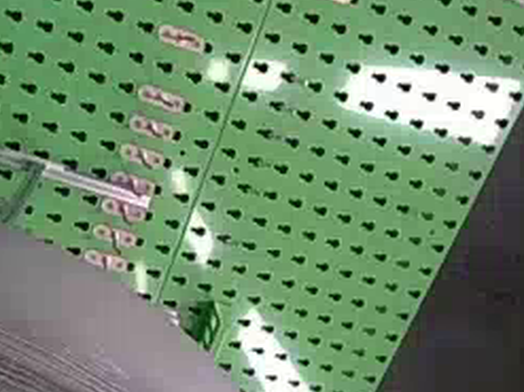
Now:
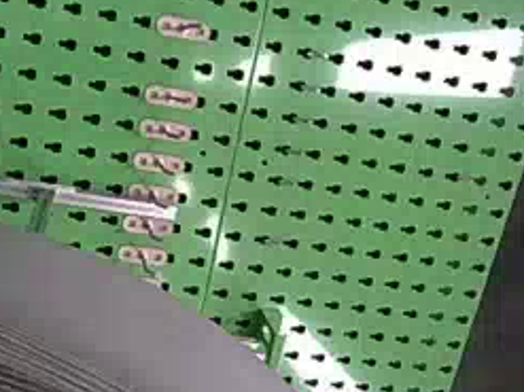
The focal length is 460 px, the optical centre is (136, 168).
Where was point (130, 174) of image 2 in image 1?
[114, 162]
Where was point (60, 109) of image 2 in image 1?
[61, 93]
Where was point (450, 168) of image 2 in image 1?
[403, 201]
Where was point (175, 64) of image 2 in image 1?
[168, 69]
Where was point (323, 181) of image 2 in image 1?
[287, 194]
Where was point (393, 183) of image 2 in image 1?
[350, 206]
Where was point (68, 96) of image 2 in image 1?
[70, 83]
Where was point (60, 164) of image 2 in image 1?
[54, 142]
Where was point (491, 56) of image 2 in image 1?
[454, 106]
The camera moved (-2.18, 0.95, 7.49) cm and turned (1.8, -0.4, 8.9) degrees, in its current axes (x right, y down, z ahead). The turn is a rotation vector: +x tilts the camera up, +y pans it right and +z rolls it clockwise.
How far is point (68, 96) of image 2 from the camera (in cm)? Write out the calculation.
Match in image 1: (70, 83)
Lens distortion: small
Corrected for the turn = (70, 83) rotated by (-1.8, 0.4, -8.9) degrees = (62, 109)
Parallax in y = 109 - 96 = 13 px
Pixels from centre = 109 - 168 = -59 px
Depth = (focal length * move down - pixels from centre * move ahead) / parallax = (460 * 0.95 - (-59) * 7.49) / 13 = (437 - (-441.91)) / 13 = 878.91 / 13 = 67.6 cm
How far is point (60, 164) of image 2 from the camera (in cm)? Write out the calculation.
Match in image 1: (54, 142)
Lens distortion: small
Corrected for the turn = (54, 142) rotated by (-1.8, 0.4, -8.9) degrees = (55, 169)
Parallax in x = 55 - 60 = -5 px, too small to triangulate
Estimated depth: about 68.3 cm
